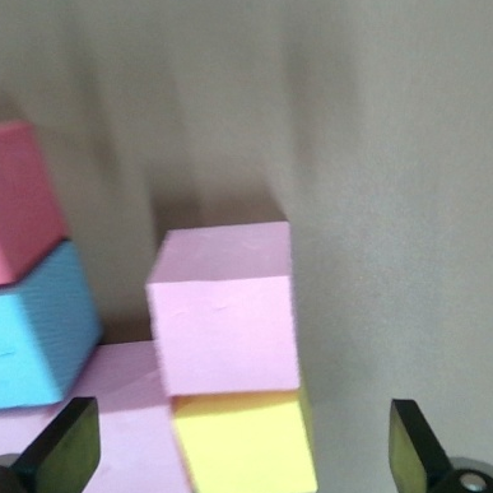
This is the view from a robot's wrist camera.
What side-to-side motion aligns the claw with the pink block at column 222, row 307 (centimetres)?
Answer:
1.1 centimetres left
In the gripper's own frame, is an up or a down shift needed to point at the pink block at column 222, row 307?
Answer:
up
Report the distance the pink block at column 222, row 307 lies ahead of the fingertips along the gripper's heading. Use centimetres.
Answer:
3.7 centimetres
